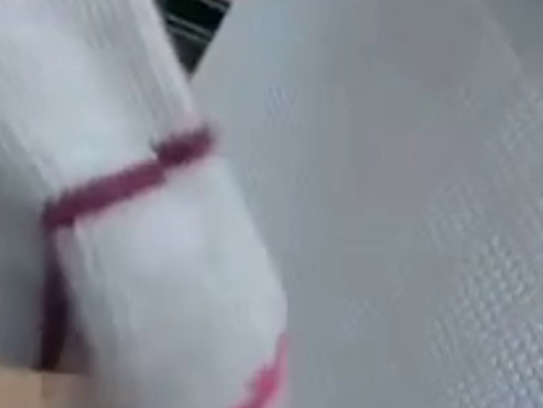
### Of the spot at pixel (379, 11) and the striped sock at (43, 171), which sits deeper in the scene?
spot at pixel (379, 11)

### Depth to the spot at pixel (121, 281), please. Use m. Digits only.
0.074

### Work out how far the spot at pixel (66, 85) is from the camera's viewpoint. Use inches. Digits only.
3.0

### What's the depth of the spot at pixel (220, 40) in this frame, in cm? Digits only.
39.2

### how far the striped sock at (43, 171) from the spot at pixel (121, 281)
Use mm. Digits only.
12

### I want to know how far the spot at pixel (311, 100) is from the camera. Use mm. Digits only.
317

